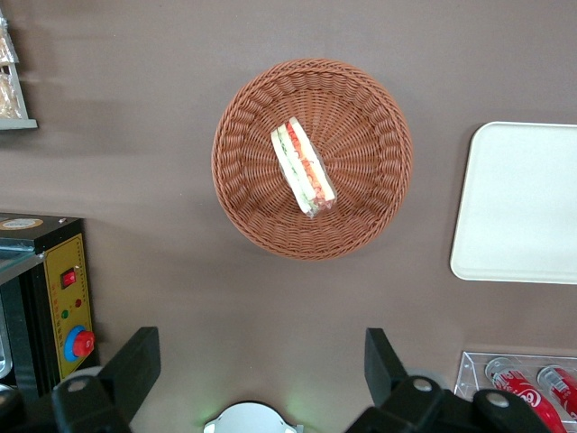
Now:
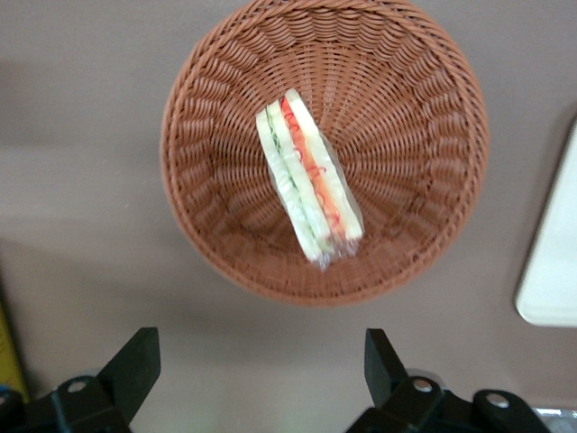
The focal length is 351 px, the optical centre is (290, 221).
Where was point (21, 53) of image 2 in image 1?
[125, 96]
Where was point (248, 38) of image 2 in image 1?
[267, 87]
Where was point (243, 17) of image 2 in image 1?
[266, 76]
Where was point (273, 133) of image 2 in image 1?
[282, 143]
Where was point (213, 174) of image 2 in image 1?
[241, 171]
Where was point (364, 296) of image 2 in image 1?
[341, 251]
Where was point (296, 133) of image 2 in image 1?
[295, 142]
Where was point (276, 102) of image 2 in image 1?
[283, 125]
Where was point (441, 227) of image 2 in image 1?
[389, 204]
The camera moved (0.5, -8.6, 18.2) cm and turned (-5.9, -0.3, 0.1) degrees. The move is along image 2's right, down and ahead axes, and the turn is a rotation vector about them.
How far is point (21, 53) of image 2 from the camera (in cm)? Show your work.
In image 1: (125, 96)
Lens distortion: small
With the camera's turn undone = (125, 96) rotated by (5.9, 0.3, -0.1) degrees = (120, 54)
Shift in x = 120 − 21 = 99 px
Pixels from centre = 120 − 290 = -170 px
Depth = (focal length × move right − pixels from centre × move ahead) ÷ shift = (351 × 0.5 − (-170) × 18.2) ÷ 99 = (175.5 − (-3094)) ÷ 99 = 3269.5 ÷ 99 = 33.0 cm
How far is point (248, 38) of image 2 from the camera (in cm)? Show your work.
In image 1: (267, 87)
Lens distortion: small
With the camera's turn undone = (267, 87) rotated by (5.9, 0.3, -0.1) degrees = (268, 44)
Shift in x = 268 − 248 = 20 px
Pixels from centre = 268 − 290 = -22 px
Depth = (focal length × move right − pixels from centre × move ahead) ÷ shift = (351 × 0.5 − (-22) × 18.2) ÷ 20 = (175.5 − (-400.4)) ÷ 20 = 575.9 ÷ 20 = 28.8 cm
